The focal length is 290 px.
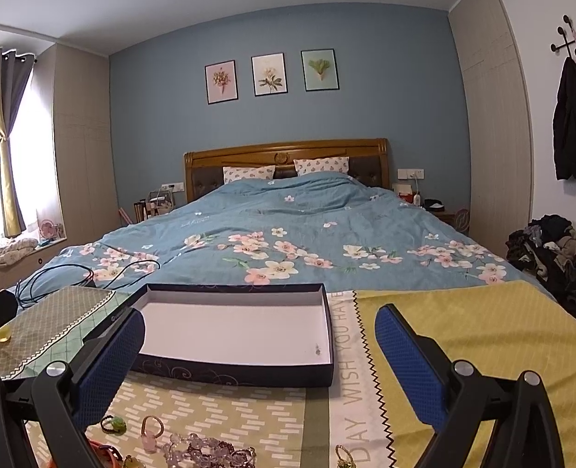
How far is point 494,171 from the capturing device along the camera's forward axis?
1819 mm

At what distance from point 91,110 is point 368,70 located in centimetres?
271.6

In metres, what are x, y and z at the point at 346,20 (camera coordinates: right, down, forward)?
(0.591, -1.929, 2.014)

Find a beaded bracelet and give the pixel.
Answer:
(209, 458)

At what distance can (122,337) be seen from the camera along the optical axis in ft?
0.263

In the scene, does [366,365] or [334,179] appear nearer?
[366,365]

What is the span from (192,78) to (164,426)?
2799 mm

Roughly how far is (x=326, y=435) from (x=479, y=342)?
22.0 cm

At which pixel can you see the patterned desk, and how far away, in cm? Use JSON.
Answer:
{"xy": [209, 415], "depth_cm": 21.7}

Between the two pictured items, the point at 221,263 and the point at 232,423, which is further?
the point at 221,263

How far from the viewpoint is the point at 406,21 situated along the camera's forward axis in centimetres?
193.2

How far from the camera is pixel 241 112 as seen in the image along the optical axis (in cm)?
235.2

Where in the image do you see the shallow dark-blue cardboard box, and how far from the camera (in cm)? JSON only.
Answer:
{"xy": [237, 373], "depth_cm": 25.3}

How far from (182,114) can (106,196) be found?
1.175 metres

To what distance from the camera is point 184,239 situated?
107.4 centimetres

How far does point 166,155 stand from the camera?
2529 millimetres

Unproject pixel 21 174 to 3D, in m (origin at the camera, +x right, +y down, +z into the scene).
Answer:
(-2.358, -0.536, 1.656)

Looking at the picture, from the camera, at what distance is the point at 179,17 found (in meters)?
1.935

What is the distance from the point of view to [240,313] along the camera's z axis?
1.319 ft

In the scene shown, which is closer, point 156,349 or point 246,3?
point 156,349
